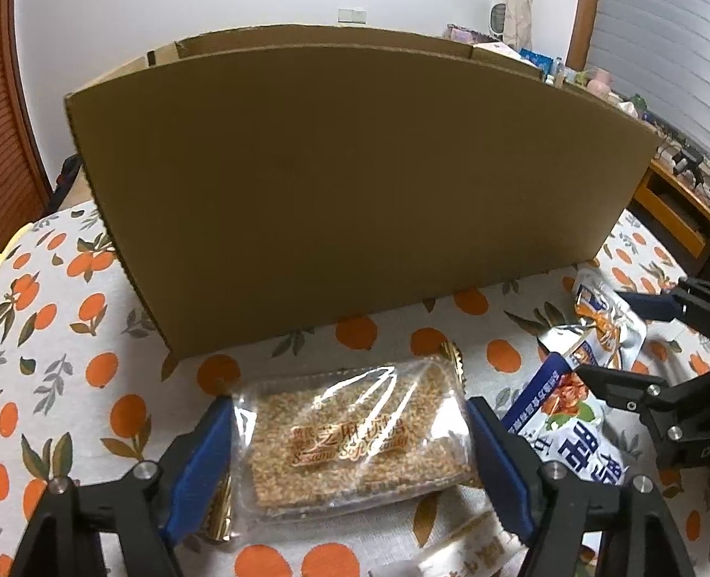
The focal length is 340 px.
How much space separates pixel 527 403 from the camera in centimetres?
12.3

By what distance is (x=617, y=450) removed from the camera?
4.56 inches

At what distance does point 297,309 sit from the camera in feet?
0.480

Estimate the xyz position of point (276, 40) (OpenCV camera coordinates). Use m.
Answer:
(-0.069, -0.222, 0.234)

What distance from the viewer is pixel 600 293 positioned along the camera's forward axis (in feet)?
0.562

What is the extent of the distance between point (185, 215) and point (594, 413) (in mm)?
186

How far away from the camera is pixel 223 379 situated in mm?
137

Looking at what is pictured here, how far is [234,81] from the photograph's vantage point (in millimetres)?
69

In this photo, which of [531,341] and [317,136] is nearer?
[317,136]

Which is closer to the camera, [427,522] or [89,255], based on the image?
[427,522]

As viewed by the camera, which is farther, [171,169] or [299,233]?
[299,233]

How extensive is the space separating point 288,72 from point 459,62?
0.167 feet

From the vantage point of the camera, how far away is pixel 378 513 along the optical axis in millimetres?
104

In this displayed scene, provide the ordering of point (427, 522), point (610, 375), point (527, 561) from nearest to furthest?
1. point (527, 561)
2. point (427, 522)
3. point (610, 375)

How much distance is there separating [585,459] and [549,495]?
0.064 metres

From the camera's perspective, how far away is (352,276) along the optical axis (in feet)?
0.470

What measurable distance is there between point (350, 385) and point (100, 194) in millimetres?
106

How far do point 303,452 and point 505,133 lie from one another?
0.134 m

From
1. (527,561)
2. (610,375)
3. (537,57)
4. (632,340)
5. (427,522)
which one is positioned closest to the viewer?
(527,561)

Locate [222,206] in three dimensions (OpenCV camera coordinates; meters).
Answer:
(-0.040, -0.025, 0.095)

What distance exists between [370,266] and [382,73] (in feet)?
0.265

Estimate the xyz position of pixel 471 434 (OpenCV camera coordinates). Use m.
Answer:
(0.041, 0.050, 0.103)

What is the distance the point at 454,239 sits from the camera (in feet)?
0.487
